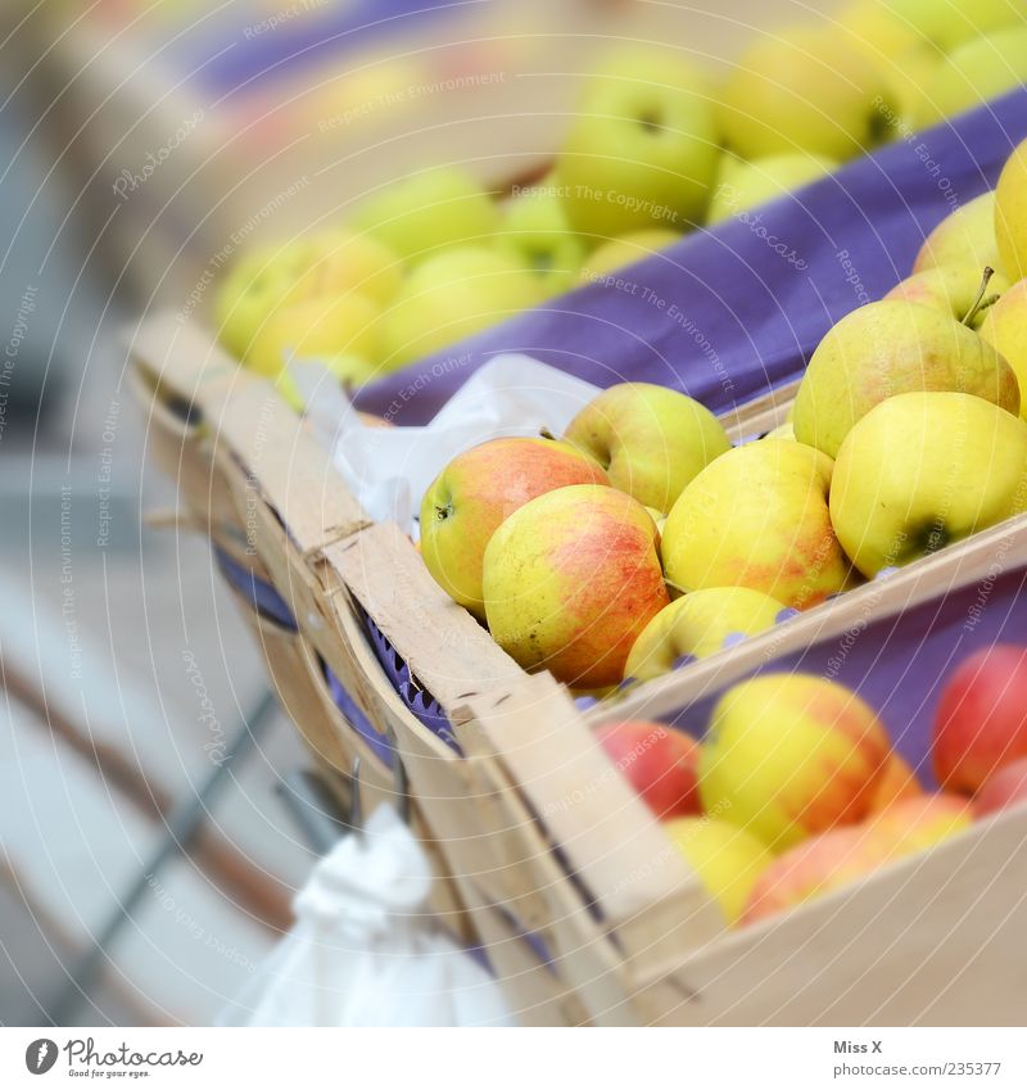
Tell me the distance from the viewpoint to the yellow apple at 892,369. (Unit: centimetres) Looks like 69.6 centimetres.
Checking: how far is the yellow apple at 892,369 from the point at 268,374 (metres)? roughly 0.346 metres
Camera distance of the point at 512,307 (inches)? Roughly 35.0 inches from the viewpoint.
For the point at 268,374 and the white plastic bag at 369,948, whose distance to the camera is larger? the point at 268,374
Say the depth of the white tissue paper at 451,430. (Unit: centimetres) It's 84.0 centimetres away.
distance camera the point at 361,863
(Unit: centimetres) 69.3 centimetres or so.
